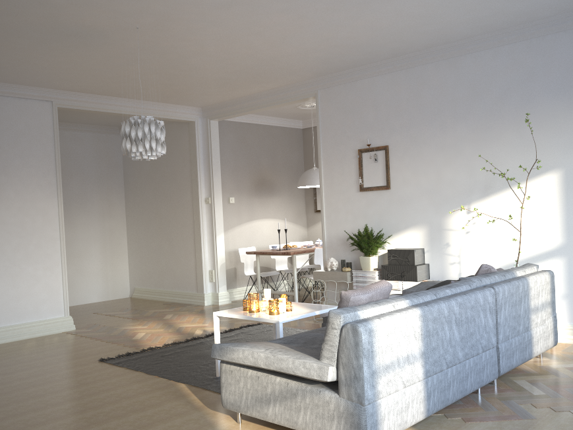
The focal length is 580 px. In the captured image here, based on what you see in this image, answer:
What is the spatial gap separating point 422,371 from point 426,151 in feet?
10.7

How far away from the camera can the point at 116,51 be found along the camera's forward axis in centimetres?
538

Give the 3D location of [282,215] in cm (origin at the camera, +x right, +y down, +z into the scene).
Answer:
(-6, 0, 951)

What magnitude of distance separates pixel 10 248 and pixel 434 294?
4.87 metres

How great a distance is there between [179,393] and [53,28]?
2991mm

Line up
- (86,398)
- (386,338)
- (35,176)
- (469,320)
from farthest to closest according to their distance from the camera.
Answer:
(35,176) > (86,398) > (469,320) > (386,338)

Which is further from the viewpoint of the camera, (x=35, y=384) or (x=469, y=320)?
(x=35, y=384)

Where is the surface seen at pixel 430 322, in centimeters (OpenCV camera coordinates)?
(79, 59, 319)

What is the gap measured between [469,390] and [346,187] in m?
3.47

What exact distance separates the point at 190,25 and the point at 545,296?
11.5ft

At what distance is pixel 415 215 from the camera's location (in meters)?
6.06

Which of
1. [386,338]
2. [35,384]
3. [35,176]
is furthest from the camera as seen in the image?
[35,176]

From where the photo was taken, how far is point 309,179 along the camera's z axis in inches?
326

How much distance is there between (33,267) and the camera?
6552 mm

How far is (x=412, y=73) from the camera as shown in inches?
238

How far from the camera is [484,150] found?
553cm

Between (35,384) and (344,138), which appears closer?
(35,384)

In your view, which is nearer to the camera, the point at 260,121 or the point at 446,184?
the point at 446,184

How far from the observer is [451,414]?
3.43 metres

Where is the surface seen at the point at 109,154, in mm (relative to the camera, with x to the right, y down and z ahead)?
(-2862, -981, 9490)

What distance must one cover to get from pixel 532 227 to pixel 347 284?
86.7 inches

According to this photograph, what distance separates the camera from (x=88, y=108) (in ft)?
23.4

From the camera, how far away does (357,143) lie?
21.4ft
